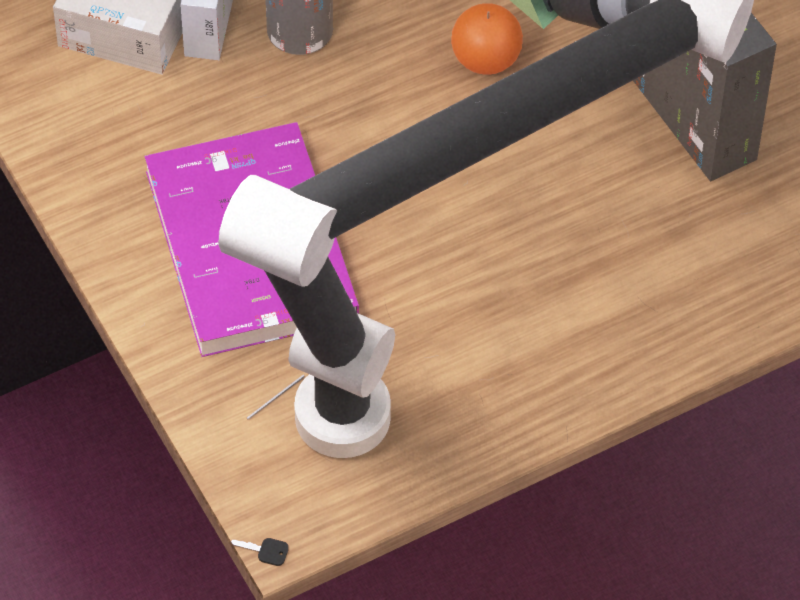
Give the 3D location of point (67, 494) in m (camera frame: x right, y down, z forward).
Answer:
(-0.442, 0.259, 4.277)

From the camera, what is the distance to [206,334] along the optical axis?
10.899 feet

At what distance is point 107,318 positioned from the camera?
11.047 ft

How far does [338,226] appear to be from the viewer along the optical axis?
9.340 feet

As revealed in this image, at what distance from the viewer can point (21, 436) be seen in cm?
432.7

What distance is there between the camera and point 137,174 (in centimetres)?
347.2

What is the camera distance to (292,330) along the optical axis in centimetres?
335.1

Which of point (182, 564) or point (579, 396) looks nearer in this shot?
point (579, 396)

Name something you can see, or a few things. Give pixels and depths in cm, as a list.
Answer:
- box [121,30]: 350.6 cm

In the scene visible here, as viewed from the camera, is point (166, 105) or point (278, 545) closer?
point (278, 545)

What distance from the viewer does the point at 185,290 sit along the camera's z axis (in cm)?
335.3

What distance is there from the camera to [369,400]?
325.5 centimetres

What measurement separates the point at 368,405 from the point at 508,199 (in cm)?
32.8

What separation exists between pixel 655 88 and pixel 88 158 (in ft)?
2.035

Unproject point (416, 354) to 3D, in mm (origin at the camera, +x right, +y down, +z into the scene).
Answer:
(17, 57, 3345)

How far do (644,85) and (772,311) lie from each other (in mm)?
312

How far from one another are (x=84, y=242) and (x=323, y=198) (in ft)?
2.114

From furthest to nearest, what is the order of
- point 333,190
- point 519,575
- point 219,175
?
point 519,575, point 219,175, point 333,190
